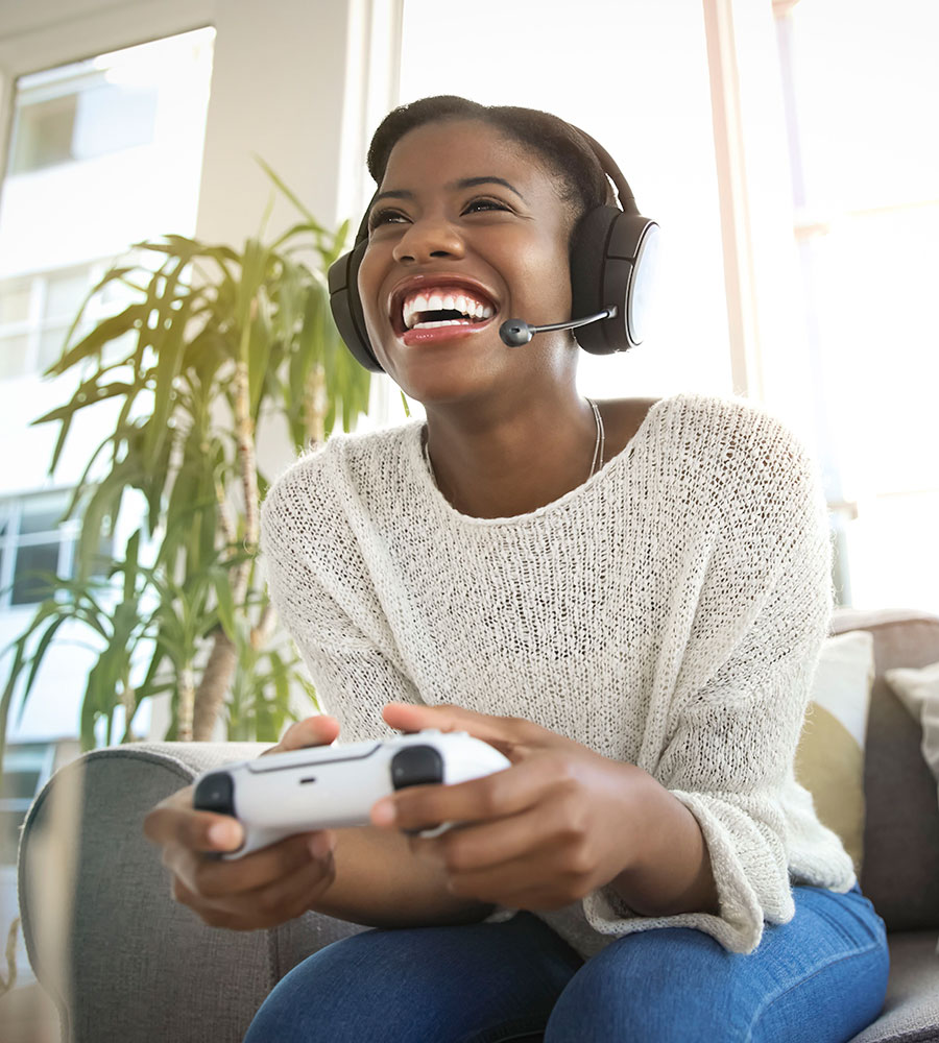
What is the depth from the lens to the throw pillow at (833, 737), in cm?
123.4
